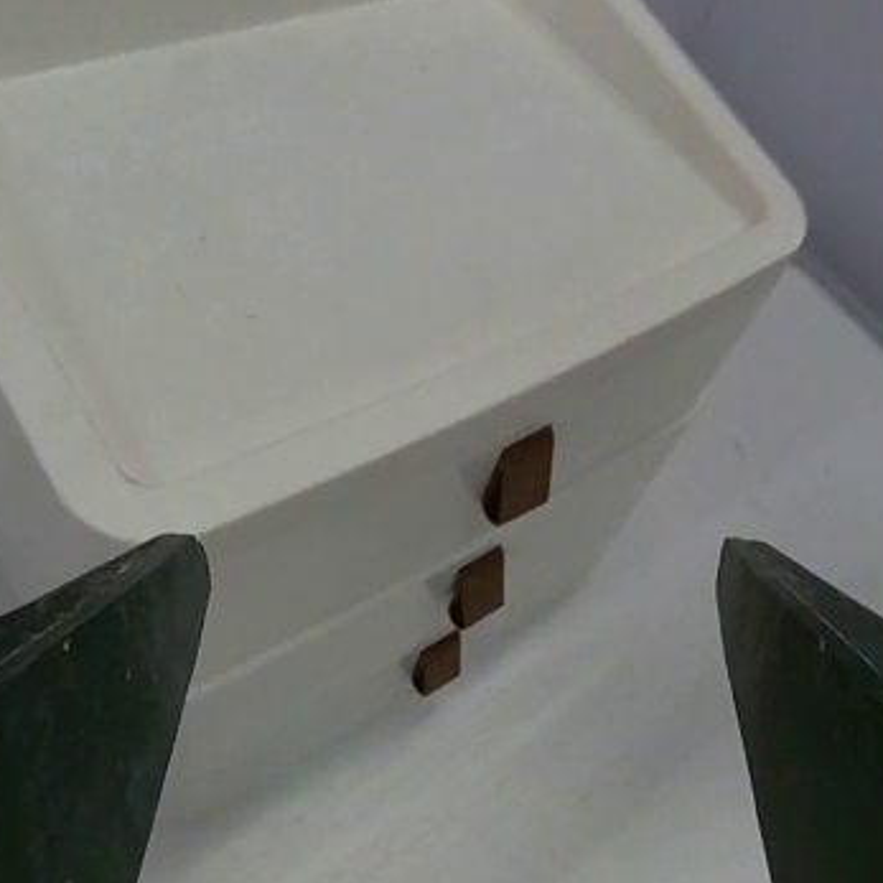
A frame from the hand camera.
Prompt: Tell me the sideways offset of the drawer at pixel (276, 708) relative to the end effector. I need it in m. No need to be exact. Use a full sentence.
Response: The horizontal offset in the image from the tool tip to the drawer at pixel (276, 708) is 0.08 m left.

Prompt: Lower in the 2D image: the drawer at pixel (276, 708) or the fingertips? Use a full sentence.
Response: In the 2D image, the drawer at pixel (276, 708) appears lower than the fingertips.

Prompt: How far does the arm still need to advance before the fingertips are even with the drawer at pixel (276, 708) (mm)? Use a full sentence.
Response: The approach-axis offset between the TCP and the drawer at pixel (276, 708) is 79 mm.

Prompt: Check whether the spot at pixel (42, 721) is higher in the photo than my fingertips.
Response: No.

